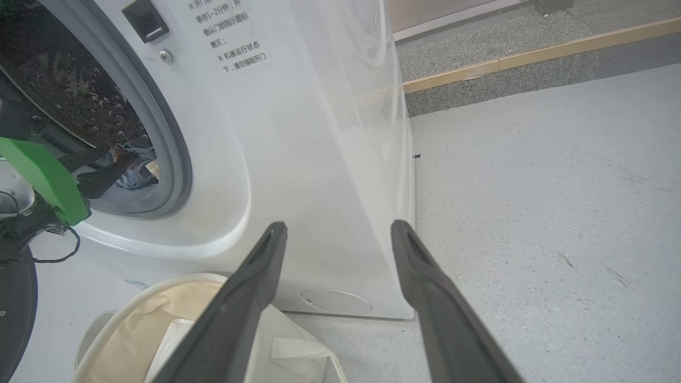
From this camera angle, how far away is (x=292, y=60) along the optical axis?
142 mm

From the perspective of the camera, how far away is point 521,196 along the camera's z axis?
52.7cm

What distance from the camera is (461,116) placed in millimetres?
780

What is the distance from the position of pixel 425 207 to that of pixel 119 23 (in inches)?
22.03

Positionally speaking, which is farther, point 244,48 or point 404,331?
point 404,331

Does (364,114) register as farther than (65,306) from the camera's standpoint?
No

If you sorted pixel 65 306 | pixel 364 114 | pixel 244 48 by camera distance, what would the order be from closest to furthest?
pixel 244 48, pixel 364 114, pixel 65 306

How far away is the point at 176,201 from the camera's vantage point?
306 millimetres

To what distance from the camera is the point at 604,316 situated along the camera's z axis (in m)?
0.350

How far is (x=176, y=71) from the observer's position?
18.0cm

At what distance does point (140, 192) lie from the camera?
36.3cm

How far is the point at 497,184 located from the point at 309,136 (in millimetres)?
536

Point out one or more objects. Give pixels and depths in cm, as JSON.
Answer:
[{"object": "washing machine", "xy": [298, 159], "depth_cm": 19.4}]

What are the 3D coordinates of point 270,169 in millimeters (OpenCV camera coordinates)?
(-54, -17, 207)

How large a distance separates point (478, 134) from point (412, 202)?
34.3cm

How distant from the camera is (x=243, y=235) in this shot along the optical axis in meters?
0.295

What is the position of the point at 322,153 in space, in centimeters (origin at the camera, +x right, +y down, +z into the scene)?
(-1.1, -2.6, 18.5)

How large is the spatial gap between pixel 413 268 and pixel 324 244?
0.206 metres
